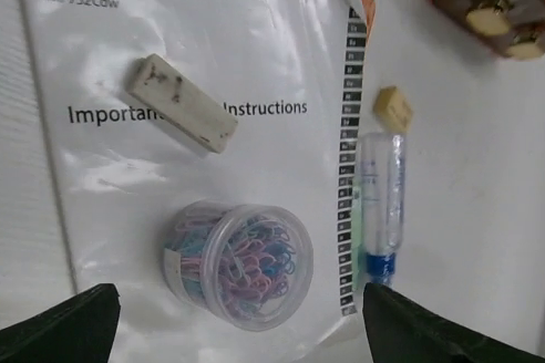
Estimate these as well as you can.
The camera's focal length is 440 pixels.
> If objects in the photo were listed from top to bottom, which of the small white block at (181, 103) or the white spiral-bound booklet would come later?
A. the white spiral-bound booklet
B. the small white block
A
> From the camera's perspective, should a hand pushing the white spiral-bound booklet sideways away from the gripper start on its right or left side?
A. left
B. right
B
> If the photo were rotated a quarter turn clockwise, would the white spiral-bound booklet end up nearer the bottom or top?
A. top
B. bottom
A
